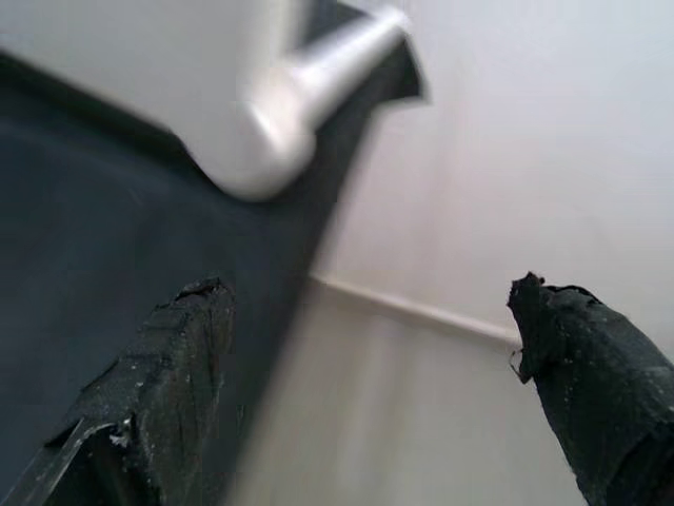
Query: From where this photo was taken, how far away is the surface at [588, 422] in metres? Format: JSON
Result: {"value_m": 0.073}
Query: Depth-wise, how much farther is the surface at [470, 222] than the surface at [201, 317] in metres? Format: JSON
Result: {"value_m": 0.738}
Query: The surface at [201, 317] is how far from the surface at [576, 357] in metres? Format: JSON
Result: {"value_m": 0.070}
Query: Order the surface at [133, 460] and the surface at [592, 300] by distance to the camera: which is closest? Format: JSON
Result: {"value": "surface at [133, 460]"}
